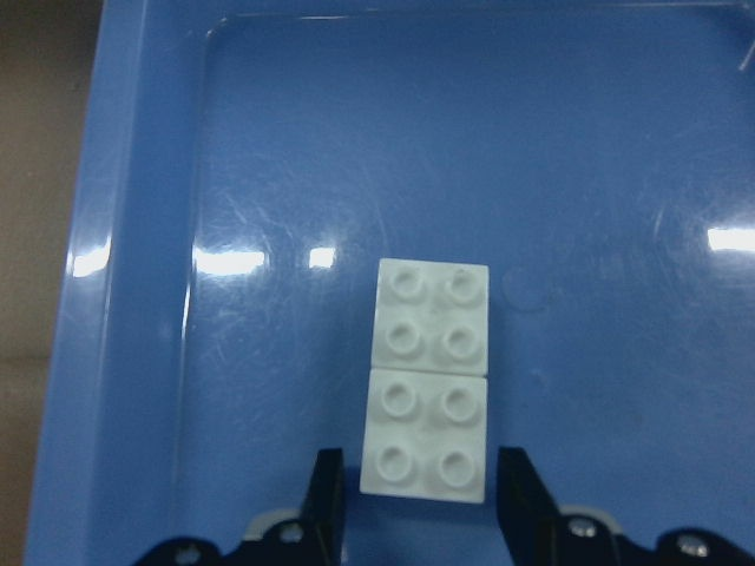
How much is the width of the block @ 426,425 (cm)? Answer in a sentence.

I'd put it at 3.2 centimeters.

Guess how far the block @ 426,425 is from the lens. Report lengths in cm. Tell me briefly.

Somewhere near 14.5 centimeters.

